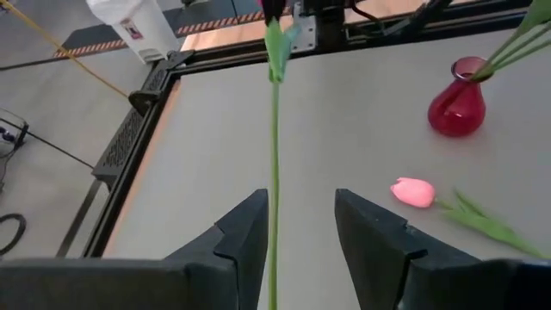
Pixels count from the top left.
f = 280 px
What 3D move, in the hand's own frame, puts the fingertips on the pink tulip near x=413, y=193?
Shift 6.0 inches to the right, 3.9 inches down and 8.0 inches forward.

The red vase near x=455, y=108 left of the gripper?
No.

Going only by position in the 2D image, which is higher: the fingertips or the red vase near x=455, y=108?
The red vase near x=455, y=108 is higher in the 2D image.

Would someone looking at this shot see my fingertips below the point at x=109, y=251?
No.

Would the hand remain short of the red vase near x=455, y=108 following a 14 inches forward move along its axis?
No.

